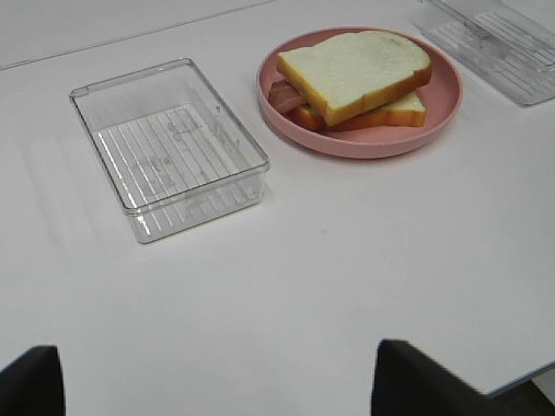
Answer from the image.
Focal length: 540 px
- Could you tell me whether the bread slice at (350, 73) would fit into a gap 9 in wide?
[A] No
[B] Yes
- B
- Tell me how far into the scene the plate sits, measured from the camera.
[A] 21.3 in
[B] 31.3 in
- A
- How far into the scene is the bread slice at (350, 73), counting from the camera?
[A] 21.2 in
[B] 53.8 in
[C] 13.3 in
[D] 33.8 in
- A
